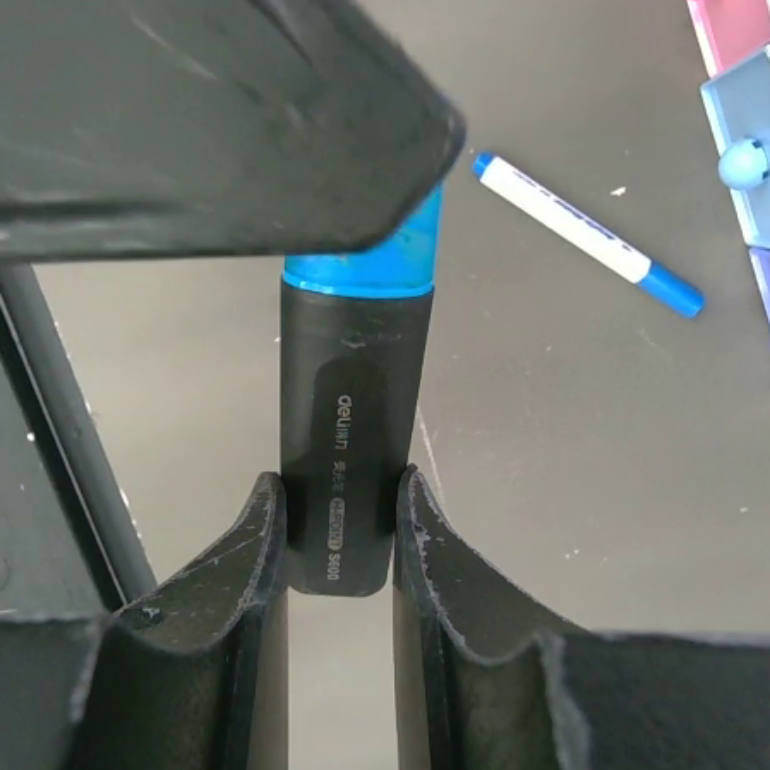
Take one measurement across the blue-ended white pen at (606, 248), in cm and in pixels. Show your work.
Real span ≈ 12.2 cm
Opposite edges: (475, 159), (698, 310)
Apparent span = √((698 - 475)² + (310 - 159)²) = 269 px
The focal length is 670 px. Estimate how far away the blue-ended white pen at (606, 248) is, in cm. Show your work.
Distance from the camera = focal length × real span / apparent span = 670 × 12.2 / 269 = 30.4 cm
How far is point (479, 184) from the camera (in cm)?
31.6
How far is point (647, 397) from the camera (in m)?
0.327
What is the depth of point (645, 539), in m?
0.344
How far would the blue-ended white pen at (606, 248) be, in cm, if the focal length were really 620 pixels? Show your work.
Distance from the camera = focal length × real span / apparent span = 620 × 12.2 / 269 = 28.1 cm
